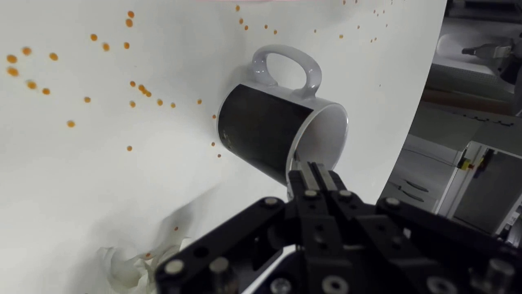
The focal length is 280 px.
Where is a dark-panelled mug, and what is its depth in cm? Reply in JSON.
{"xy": [279, 123], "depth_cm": 22.9}
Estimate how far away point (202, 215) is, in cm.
32.3
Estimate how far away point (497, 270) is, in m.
0.085
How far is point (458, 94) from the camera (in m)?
2.351
